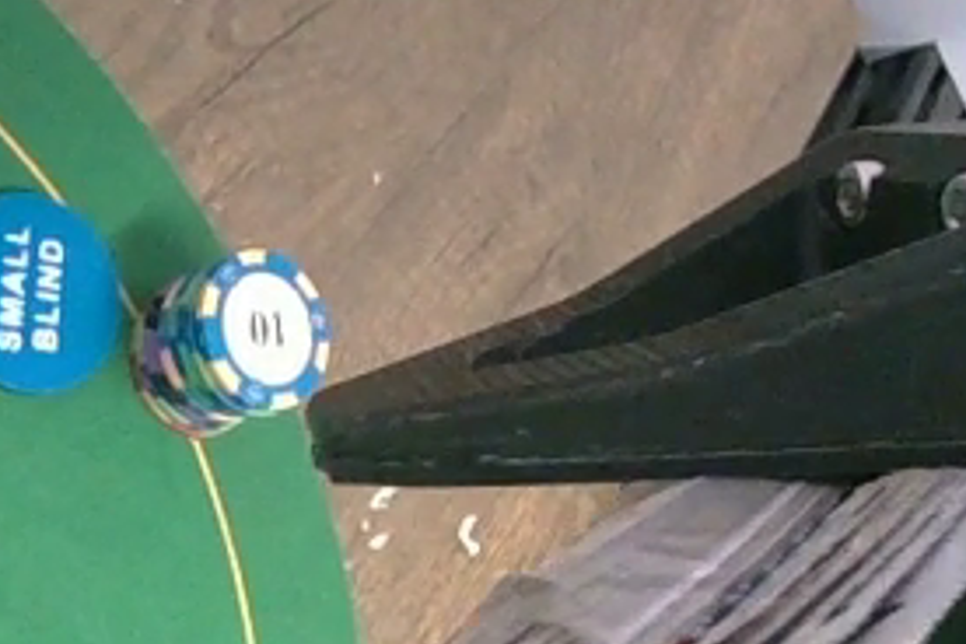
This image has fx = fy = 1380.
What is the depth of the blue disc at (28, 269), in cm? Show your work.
Real span ≈ 4.8 cm
Endpoints: (28, 194), (28, 390)
Span in pixels = 390 - 194 = 196 px
Depth = focal length * real span / span in pixels = 1380 * 4.8 / 196 = 33.8 cm
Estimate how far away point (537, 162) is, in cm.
48.0
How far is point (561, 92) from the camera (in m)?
0.498
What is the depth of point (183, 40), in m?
0.383
